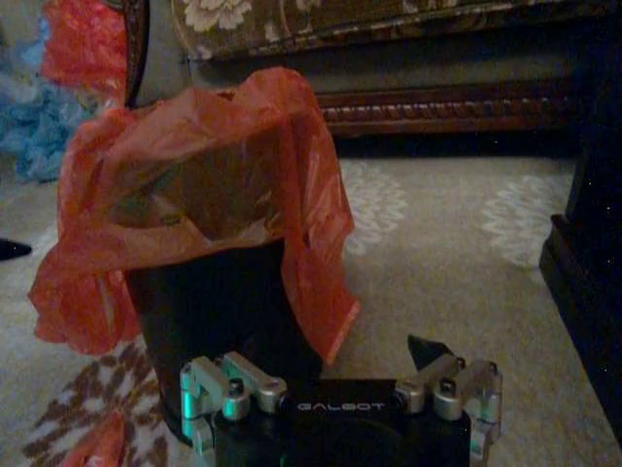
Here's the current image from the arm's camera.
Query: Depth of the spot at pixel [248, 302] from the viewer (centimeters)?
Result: 29.6cm
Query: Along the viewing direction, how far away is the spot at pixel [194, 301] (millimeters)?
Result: 281mm
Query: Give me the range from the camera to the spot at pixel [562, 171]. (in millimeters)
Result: 770mm
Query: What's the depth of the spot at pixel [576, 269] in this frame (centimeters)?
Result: 41.8cm
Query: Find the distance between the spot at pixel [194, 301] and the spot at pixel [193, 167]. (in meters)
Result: 0.094m
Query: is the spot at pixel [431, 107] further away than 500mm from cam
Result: yes
